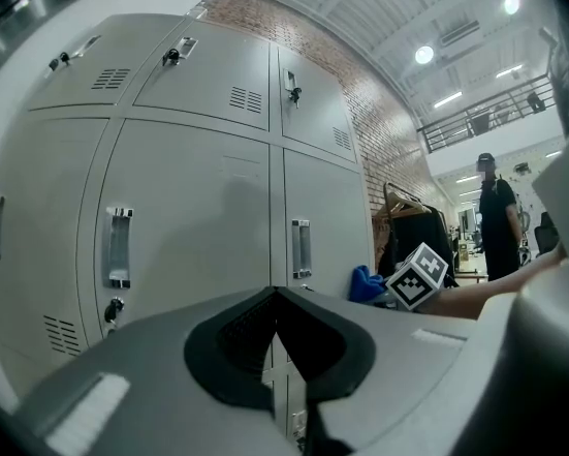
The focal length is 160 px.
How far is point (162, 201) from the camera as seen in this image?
0.583ft

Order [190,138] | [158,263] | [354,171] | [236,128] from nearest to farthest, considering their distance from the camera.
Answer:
[158,263]
[190,138]
[236,128]
[354,171]

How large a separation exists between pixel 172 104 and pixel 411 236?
1.241 metres

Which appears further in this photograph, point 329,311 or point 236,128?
point 236,128

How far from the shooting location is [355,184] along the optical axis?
40.2 centimetres

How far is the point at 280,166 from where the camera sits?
0.281m

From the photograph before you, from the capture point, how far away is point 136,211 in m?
0.159

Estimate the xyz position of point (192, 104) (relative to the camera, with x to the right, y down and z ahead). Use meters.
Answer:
(-0.164, -0.218, 0.203)

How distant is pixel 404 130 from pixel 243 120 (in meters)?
4.441

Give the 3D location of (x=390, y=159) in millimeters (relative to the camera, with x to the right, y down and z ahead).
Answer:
(1683, -1037, 2051)

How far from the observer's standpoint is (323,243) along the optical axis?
1.032ft

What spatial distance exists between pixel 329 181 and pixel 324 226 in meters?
0.112

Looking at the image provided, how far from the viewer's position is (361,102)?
1923 millimetres

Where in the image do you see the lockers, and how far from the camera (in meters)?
(194, 220), 0.199 meters

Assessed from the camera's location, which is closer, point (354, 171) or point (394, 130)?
point (354, 171)

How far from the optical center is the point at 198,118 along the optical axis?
8.20 inches

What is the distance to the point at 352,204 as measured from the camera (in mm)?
381

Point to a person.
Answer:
[498, 229]

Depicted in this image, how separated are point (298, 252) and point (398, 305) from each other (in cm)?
20.7
